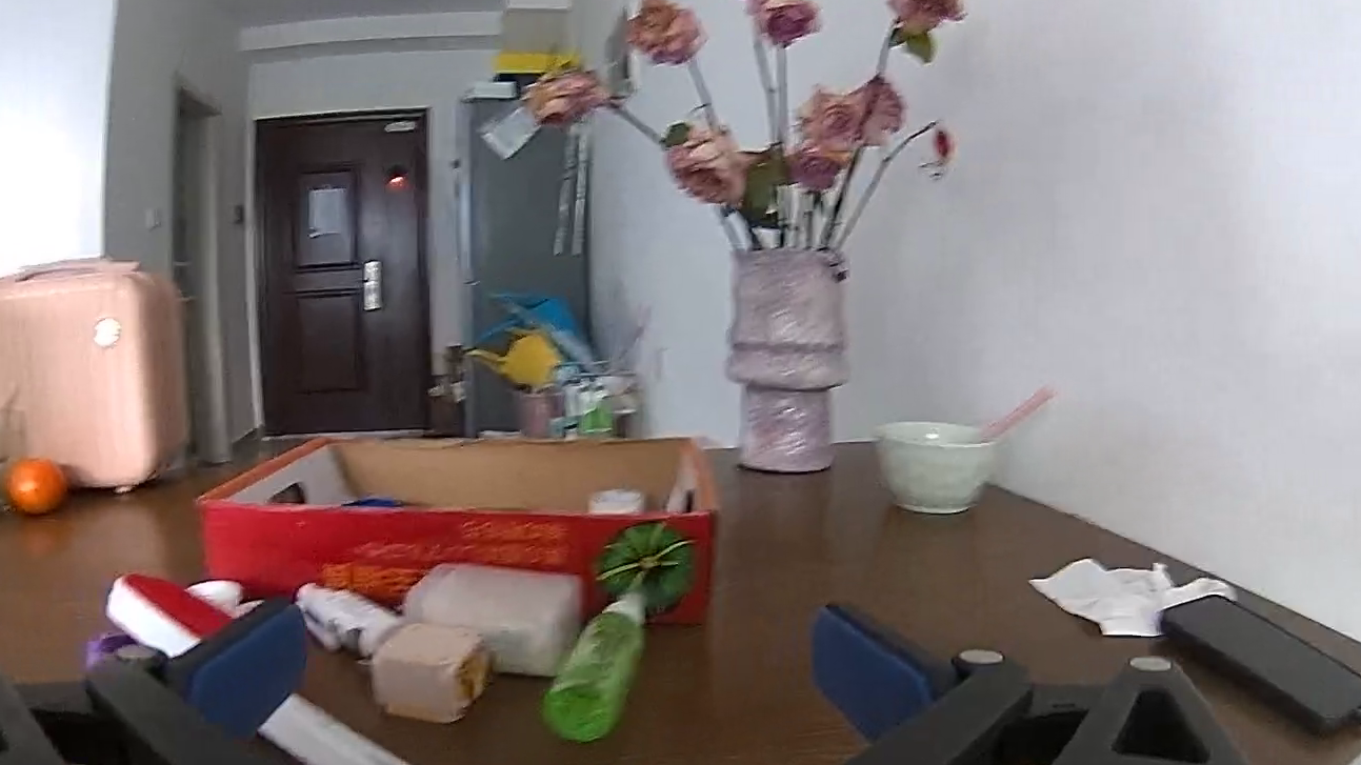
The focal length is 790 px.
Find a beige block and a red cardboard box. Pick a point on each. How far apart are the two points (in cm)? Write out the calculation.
Beige block: pixel (429, 670), depth ≈ 34.9 cm
Red cardboard box: pixel (456, 547), depth ≈ 46.1 cm
Difference in the image plane ≈ 4.1 cm
Depth difference = 46.1 - 34.9 = 11.2 cm
Total distance = sqrt(difference in the image plane^2 + depth difference^2) = sqrt(4.1^2 + 11.2^2) = 11.9 cm
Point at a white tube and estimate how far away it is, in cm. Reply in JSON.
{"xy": [351, 616], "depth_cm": 41.7}
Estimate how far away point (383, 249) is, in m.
4.947
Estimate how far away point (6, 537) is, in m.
0.598
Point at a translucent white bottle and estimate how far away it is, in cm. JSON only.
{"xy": [503, 610], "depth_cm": 40.1}
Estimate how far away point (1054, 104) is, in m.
0.605
